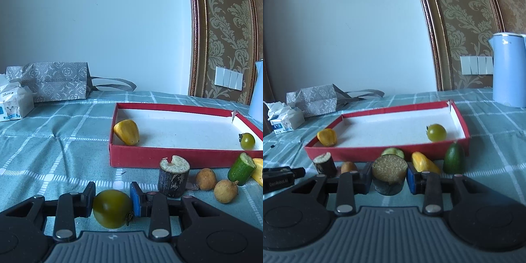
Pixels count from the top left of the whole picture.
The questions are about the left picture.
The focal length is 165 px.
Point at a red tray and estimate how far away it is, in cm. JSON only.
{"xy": [144, 156], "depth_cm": 20.3}
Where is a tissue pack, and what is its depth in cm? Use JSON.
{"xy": [6, 105], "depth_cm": 35.1}
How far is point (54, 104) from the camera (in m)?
0.474
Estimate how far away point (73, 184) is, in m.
0.192
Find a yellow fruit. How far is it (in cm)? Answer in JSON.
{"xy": [127, 132], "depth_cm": 24.0}
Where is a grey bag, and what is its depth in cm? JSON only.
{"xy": [55, 80], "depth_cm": 46.4}
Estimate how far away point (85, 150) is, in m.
0.257
